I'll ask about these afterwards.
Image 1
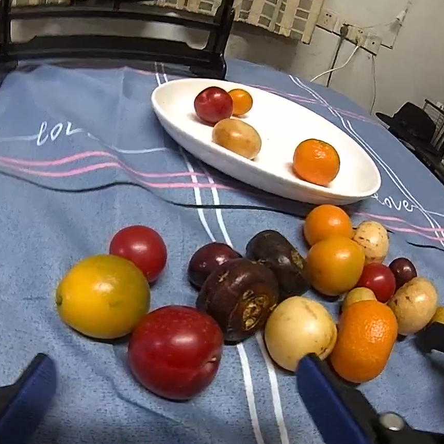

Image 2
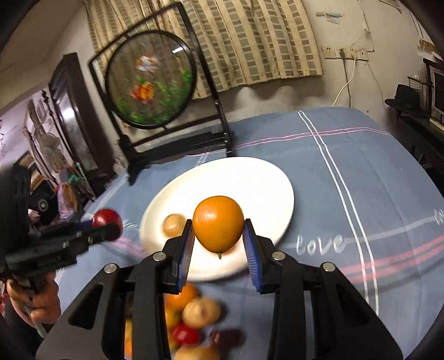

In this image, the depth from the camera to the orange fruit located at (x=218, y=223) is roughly 10.2 centimetres.
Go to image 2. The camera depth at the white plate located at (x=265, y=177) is 28.9 centimetres.
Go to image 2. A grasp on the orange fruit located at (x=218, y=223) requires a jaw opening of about 3.6 centimetres.
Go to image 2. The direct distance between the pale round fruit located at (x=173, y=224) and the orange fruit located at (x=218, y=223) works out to 16.6 centimetres.
